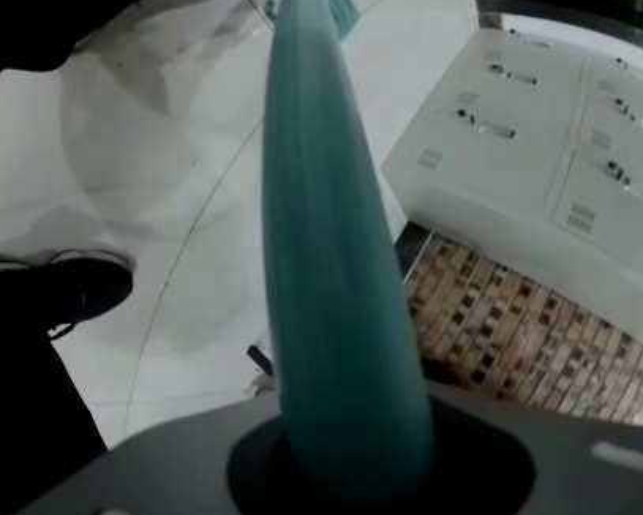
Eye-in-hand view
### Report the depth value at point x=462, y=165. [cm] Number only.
56.1

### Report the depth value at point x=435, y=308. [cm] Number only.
87.8

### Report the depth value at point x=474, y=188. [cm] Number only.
52.7

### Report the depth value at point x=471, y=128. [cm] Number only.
57.2

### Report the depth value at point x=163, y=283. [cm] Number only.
42.7

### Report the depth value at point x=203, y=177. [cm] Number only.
39.5

